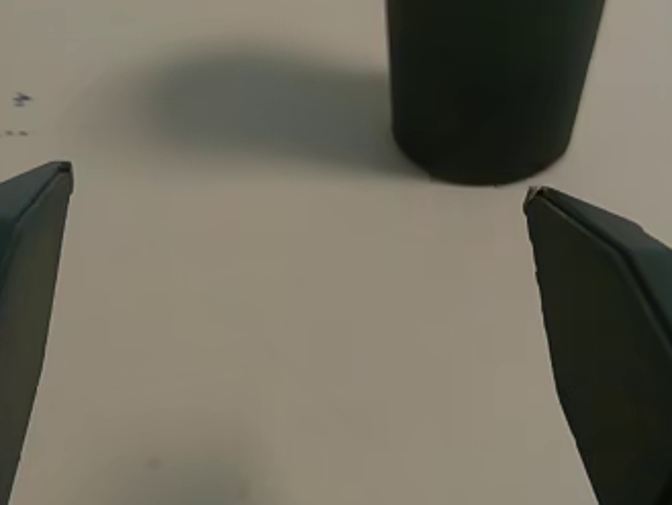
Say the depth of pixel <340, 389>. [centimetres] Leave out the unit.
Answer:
21.1
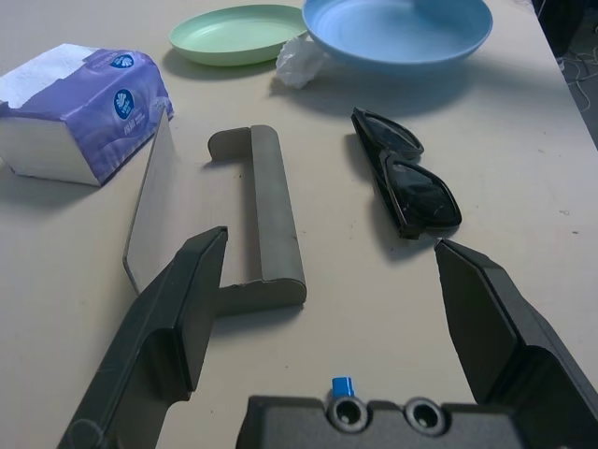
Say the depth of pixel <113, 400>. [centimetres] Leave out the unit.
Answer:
6.5
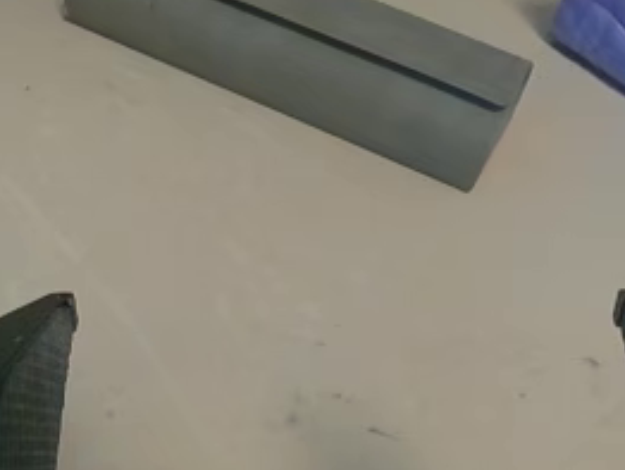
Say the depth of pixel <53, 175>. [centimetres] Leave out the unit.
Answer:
27.0
